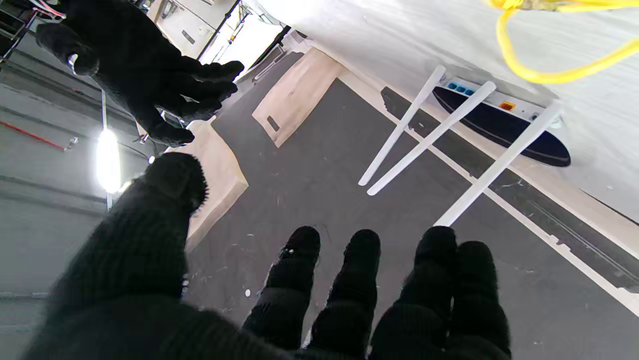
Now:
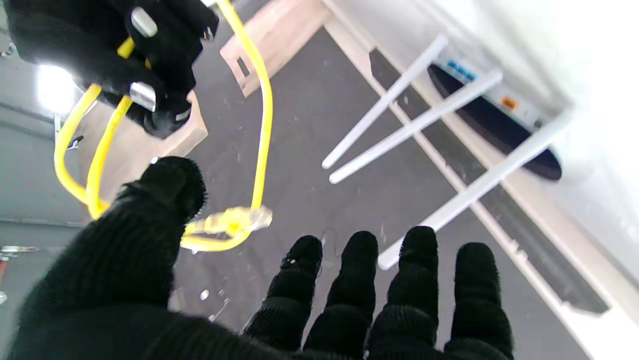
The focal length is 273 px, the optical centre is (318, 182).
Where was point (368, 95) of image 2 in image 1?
[386, 126]
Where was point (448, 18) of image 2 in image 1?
[441, 52]
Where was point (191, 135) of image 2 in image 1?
[234, 188]
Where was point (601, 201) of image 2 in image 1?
[615, 174]
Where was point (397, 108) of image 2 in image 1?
[413, 131]
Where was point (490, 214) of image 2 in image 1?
[523, 212]
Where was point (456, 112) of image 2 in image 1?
[462, 122]
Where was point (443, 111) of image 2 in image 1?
[450, 124]
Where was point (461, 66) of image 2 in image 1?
[459, 86]
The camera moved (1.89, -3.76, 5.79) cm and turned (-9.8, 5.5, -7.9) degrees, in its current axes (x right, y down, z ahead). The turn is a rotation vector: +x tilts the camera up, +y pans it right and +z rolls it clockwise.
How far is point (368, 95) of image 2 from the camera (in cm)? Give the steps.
Same point in image 1: (386, 126)
Lens distortion: small
With the camera's turn undone = (386, 126) rotated by (9.8, -5.5, 7.9) degrees = (372, 86)
Disparity in y = 86 - 95 = -9 px, too small to triangulate
Estimated depth ~ 59.0 cm
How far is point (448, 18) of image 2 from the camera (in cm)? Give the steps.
Same point in image 1: (441, 52)
Lens distortion: small
With the camera's turn undone = (441, 52) rotated by (9.8, -5.5, 7.9) degrees = (441, 15)
Disparity in x = 441 - 448 = -7 px, too small to triangulate
Estimated depth ~ 28.5 cm
